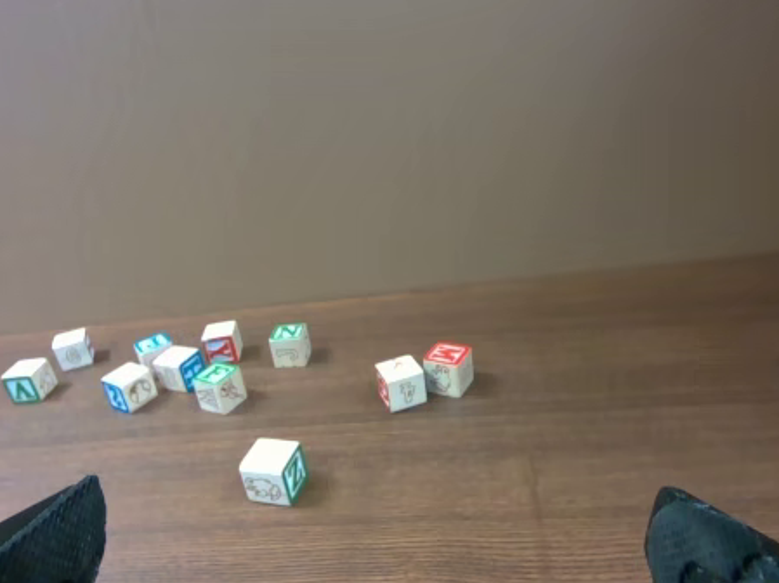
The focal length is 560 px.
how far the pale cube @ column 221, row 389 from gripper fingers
38.1 cm
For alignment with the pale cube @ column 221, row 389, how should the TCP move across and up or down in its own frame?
Left by 12.7 cm, down by 17.7 cm
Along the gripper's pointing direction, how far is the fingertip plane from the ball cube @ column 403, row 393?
29.0 cm
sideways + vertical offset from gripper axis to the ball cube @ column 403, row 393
Right by 1.8 cm, down by 16.5 cm
